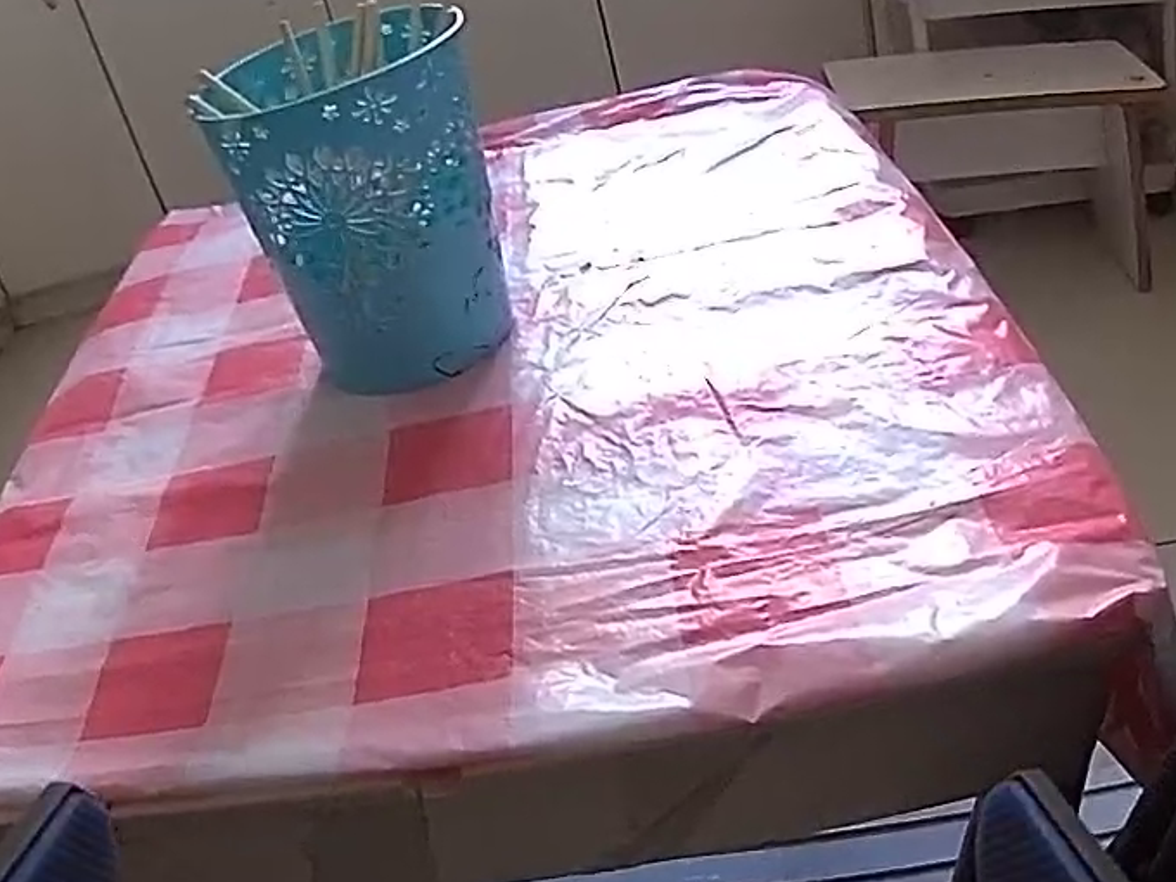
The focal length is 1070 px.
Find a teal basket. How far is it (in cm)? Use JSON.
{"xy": [362, 185], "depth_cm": 43.4}
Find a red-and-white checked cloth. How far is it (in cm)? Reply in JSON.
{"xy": [765, 467], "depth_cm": 40.6}
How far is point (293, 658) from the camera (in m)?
0.39
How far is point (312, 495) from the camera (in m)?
0.46
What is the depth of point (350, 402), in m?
0.51
